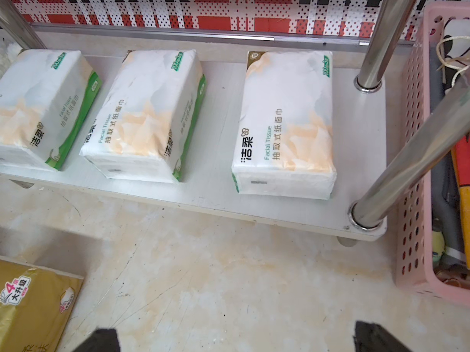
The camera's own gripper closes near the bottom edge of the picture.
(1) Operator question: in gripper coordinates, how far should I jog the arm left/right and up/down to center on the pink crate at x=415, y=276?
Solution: right: 163 millimeters; down: 75 millimeters
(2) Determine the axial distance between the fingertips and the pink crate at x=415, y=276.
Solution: 120 millimeters
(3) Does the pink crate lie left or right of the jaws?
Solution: right
